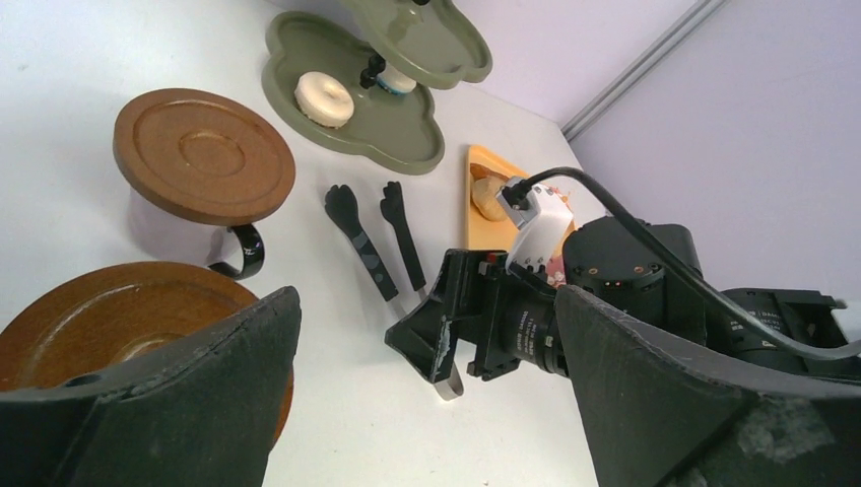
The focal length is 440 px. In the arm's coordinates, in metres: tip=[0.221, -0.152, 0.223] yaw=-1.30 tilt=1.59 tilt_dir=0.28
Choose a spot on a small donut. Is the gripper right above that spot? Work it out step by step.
Small donut: pixel (324, 98)
Where the gripper would land: (240, 453)
Offset right in the picture ≈ -0.019 m (measured parallel to the ground, though from here the point appears right of the landing spot)
Offset up in the picture ≈ 0.364 m
Picture right, in the arm's axes = (cos(yaw), sin(yaw)) = (cos(-1.30), sin(-1.30)) = (0.267, -0.964)
Picture up, in the arm's axes = (-sin(yaw), cos(yaw)) = (0.964, 0.267)
Move = offset right · picture right + offset up · picture up = -0.019 · (0.267, -0.964) + 0.364 · (0.964, 0.267) = (0.346, 0.116) m
New position = tip + move = (0.221, -0.152) + (0.346, 0.116) = (0.567, -0.036) m
Distance to move = √(0.346² + 0.116²) = 0.365 m
Lined up (within 0.02 m)? 0.365 ≥ 0.02, so no
